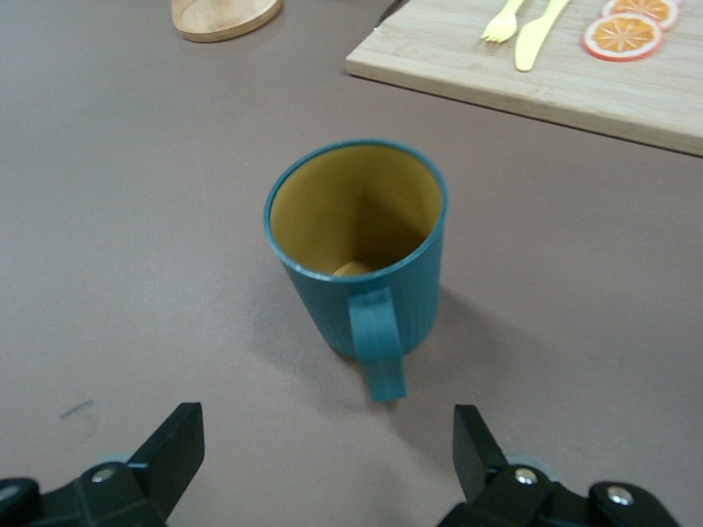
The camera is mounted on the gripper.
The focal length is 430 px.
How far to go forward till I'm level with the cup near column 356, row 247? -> 108 mm from the fingertips.
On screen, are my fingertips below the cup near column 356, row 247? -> Yes.
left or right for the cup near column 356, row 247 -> Hmm, right.
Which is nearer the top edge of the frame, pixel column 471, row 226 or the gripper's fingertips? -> Pixel column 471, row 226 is nearer the top of the frame than the gripper's fingertips.
